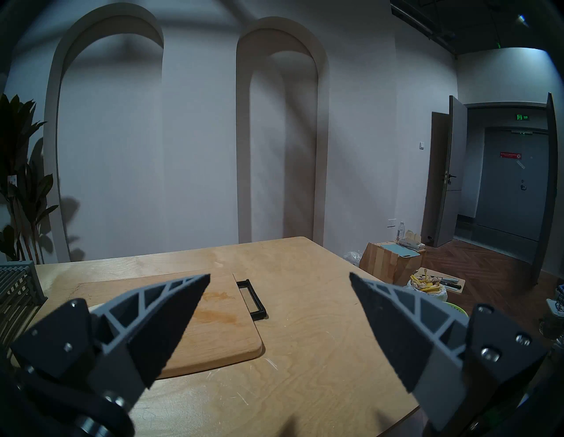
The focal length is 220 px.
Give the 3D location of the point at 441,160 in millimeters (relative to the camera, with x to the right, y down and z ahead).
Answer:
(2324, -844, 2796)

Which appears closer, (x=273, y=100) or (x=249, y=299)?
(x=249, y=299)

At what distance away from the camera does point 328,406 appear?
8.12 inches

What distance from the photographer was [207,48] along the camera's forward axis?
1299mm

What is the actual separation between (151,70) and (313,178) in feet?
5.18

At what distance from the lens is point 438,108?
2.68 m

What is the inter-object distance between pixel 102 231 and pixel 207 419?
1750 millimetres

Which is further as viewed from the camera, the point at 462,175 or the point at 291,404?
the point at 462,175

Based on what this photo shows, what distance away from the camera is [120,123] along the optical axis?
133.7cm

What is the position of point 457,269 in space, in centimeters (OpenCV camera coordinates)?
(197.7, 55.4, 211.0)

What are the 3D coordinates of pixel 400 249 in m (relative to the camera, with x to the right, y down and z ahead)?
(0.991, 0.244, 1.681)

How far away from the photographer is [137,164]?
4.738ft

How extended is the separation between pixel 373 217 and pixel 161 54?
7.695ft

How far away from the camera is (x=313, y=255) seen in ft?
2.03

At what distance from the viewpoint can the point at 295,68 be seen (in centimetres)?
175.6

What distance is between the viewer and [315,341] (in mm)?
303

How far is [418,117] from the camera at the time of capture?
2.52m

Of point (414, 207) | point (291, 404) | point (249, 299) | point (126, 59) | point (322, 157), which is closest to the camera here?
point (291, 404)

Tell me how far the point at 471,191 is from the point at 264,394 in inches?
234.86

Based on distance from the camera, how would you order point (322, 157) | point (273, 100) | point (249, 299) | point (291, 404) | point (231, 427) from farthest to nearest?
point (322, 157) → point (273, 100) → point (249, 299) → point (291, 404) → point (231, 427)

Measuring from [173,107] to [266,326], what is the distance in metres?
1.49

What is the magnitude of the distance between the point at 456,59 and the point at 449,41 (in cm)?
43.2

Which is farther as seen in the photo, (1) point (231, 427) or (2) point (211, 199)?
(2) point (211, 199)
